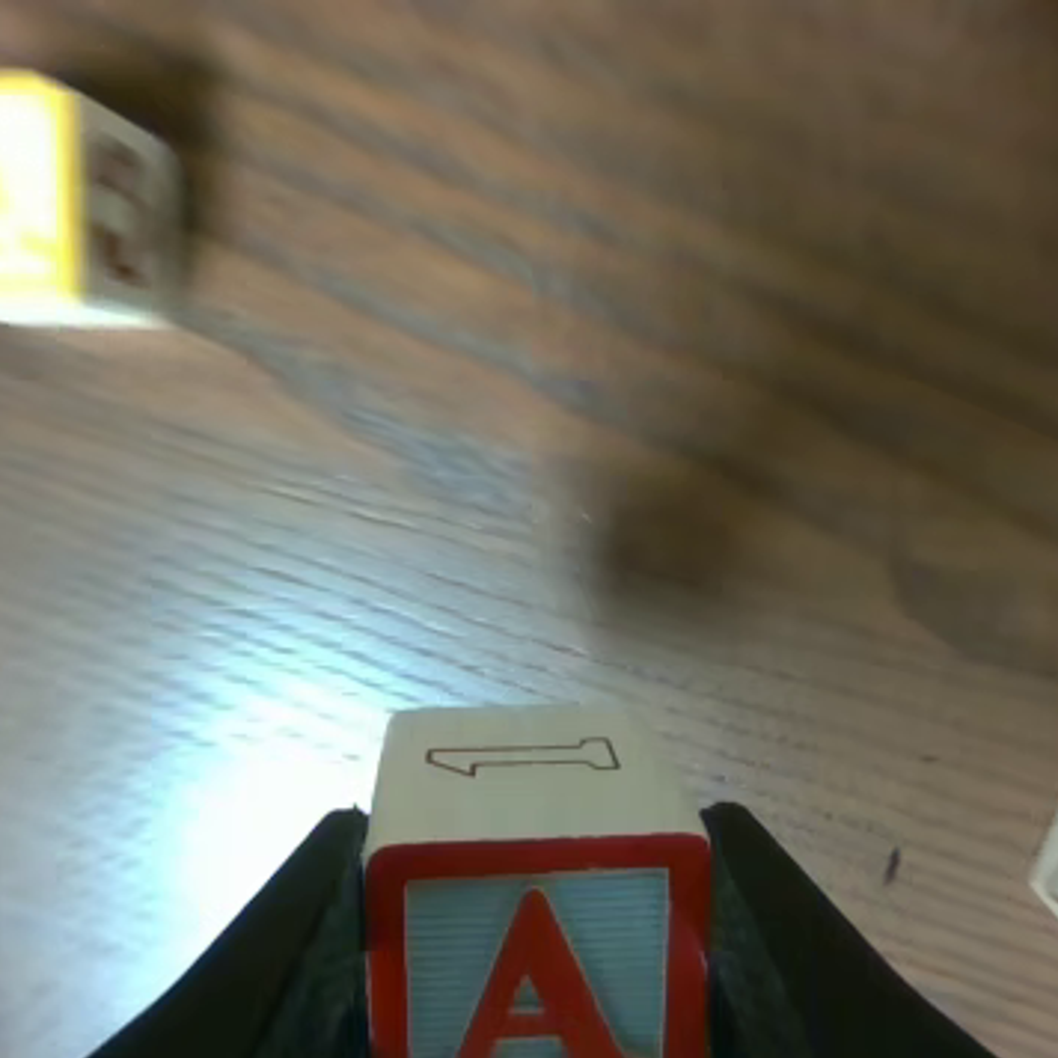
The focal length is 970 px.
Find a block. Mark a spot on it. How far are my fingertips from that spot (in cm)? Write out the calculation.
Where the fingertips would meet: at (521, 884), depth ≈ 9.5 cm
Block: at (536, 833), depth ≈ 7.7 cm
Forward = object depth − fingertip depth = 7.7 − 9.5 = -1.8 cm
Right of the fingertips ≈ 0.1 cm
Down from the fingertips ≈ -1.1 cm
Straight-line distance = √(forward² + right² + down²) = √((-1.8)² + 0.1² + (-1.1)²) = 2.1 cm
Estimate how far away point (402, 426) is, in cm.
15.7
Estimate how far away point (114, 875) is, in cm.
17.2
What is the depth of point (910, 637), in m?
0.151
